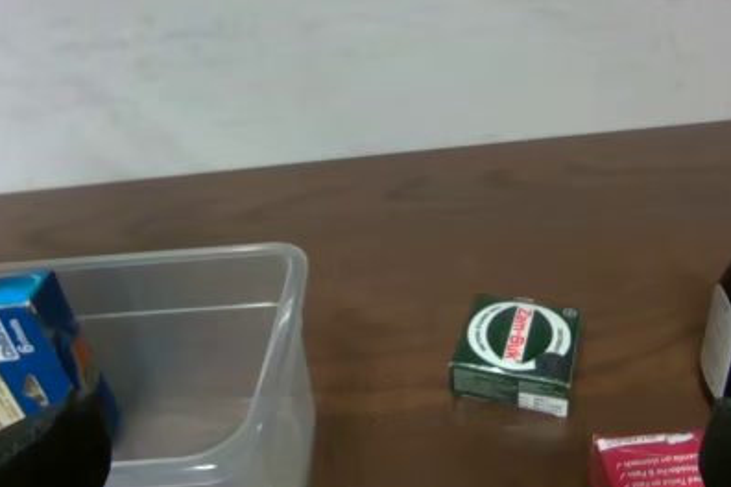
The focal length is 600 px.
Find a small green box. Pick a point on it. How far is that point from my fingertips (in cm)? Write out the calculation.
Where the fingertips would meet: at (403, 444), depth ≈ 9.5 cm
Small green box: at (517, 345), depth ≈ 32.1 cm
Forward = object depth - fingertip depth = 32.1 - 9.5 = 22.6 cm
Right of the fingertips ≈ 6.1 cm
Down from the fingertips ≈ 3.0 cm
Straight-line distance = √(forward² + right² + down²) = √(22.6² + 6.1² + 3.0²) = 23.6 cm
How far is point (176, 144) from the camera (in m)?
0.597
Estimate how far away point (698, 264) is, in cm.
40.6
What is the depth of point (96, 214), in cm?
55.6
